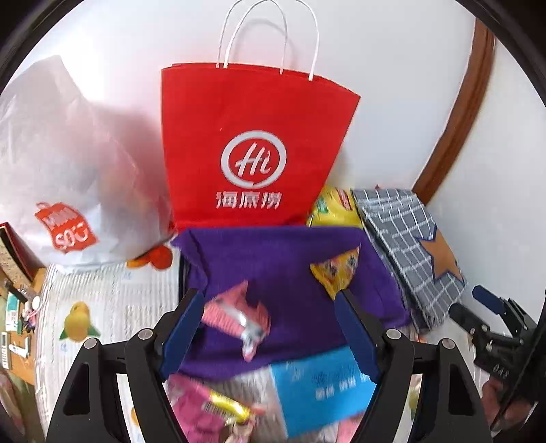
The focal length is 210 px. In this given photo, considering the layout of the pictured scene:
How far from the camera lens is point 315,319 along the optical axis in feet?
0.924

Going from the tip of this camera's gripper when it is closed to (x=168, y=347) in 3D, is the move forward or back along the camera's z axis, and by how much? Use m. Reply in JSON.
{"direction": "back", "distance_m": 0.065}

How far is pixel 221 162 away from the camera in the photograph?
0.244 metres

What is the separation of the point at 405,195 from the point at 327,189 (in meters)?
0.241

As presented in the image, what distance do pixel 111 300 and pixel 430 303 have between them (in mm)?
532

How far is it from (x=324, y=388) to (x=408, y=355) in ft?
0.523

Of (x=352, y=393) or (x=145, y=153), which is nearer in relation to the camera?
(x=352, y=393)

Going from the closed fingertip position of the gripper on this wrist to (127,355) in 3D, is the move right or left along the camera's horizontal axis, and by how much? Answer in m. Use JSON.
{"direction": "left", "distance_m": 0.052}

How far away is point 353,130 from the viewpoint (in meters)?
0.372

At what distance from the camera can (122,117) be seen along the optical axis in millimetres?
230

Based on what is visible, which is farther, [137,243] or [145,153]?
[145,153]

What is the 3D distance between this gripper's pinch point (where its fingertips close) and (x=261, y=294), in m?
0.173

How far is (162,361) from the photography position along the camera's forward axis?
60 millimetres

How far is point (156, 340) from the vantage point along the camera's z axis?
67mm

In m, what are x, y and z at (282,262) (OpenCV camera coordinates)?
(0.021, 0.041, 0.340)

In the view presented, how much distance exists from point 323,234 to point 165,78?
0.342 m

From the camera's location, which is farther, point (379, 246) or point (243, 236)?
point (379, 246)

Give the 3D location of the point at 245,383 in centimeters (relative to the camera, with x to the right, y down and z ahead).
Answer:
(-2.9, 17.8, 20.9)

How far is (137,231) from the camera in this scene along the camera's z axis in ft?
0.847

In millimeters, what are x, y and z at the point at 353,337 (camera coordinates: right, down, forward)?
(39, 47, 83)

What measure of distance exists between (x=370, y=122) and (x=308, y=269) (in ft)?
1.105

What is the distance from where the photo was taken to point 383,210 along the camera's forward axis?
0.429 metres

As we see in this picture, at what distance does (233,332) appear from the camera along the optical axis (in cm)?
20.8

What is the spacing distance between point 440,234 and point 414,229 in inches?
3.75

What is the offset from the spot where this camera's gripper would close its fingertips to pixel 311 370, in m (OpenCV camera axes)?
(0.044, 0.103, 0.051)

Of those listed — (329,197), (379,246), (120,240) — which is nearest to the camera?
(120,240)

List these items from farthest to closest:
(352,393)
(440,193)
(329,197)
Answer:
(440,193) → (329,197) → (352,393)
